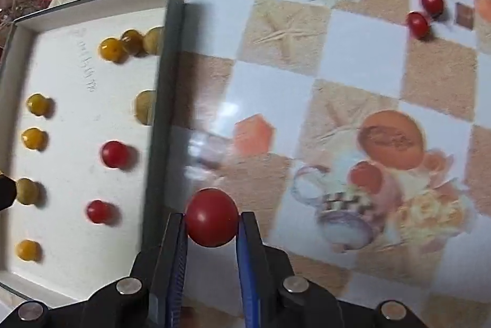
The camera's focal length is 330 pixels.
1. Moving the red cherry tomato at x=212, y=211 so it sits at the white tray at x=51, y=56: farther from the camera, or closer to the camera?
Farther
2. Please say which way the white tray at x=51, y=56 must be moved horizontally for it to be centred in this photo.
Right
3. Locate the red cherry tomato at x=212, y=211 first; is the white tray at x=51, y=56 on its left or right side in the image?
Left
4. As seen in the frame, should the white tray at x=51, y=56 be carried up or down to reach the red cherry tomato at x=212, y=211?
Down
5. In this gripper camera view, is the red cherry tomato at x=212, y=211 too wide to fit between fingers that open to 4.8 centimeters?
Nope
